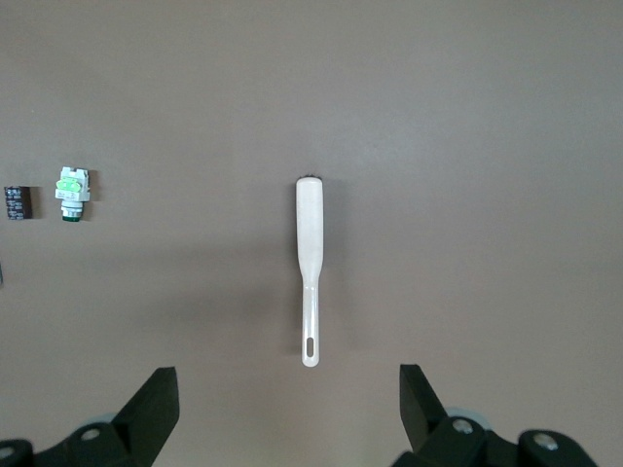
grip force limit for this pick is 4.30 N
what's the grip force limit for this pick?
4.30 N
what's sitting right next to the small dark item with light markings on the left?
a small white and green object is next to it, on its right.
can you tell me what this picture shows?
a plain greyish surface seen from above, with a long white-handled item in the middle, a couple of small objects off to the left, and black gripper fingers at the bottom.
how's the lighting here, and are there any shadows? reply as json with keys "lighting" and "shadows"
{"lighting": "soft and a bit dim", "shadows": true}
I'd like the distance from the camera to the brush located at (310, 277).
57.8 cm
